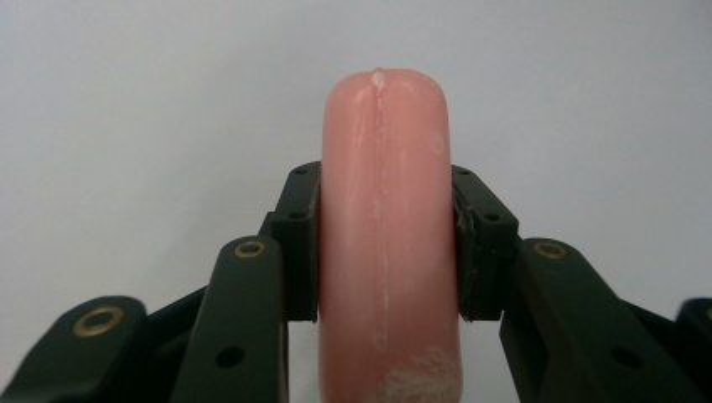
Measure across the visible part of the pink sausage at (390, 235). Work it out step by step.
Actual size: about 2.9 cm
Opposite edges: (321, 235), (452, 235)
Size in the image = 452 - 321 = 131 px
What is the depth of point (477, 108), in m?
0.179
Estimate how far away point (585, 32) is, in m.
0.190
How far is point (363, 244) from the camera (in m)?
0.074
